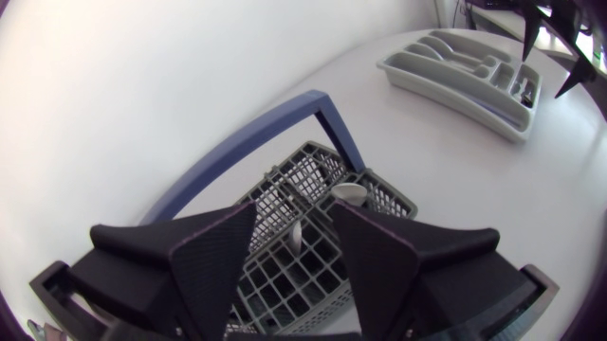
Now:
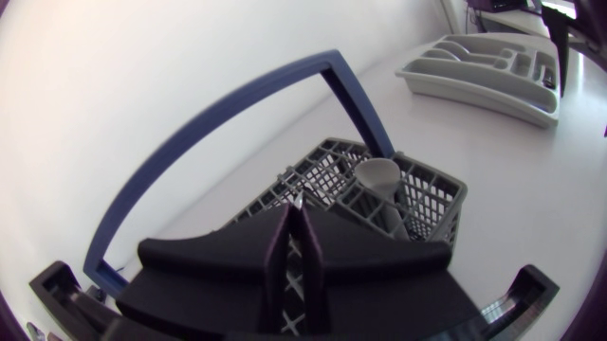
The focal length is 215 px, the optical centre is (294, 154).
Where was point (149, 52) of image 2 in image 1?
[131, 32]
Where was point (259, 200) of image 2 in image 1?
[249, 195]
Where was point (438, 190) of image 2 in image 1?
[396, 206]
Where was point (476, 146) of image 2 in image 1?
[444, 149]
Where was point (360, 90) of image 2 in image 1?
[342, 125]
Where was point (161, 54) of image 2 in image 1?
[143, 34]
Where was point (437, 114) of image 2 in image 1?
[412, 111]
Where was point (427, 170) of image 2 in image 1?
[389, 190]
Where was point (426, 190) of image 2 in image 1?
[386, 206]
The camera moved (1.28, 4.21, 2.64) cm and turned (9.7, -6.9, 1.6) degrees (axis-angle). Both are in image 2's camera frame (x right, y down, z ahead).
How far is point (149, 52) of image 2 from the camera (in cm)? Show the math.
Match in image 1: (131, 32)
Lens distortion: too large to triangulate
Depth by eye ≈ 42.6 cm
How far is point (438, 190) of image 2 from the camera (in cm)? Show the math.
Match in image 1: (396, 206)
Lens distortion: too large to triangulate
Depth by eye ≈ 11.0 cm
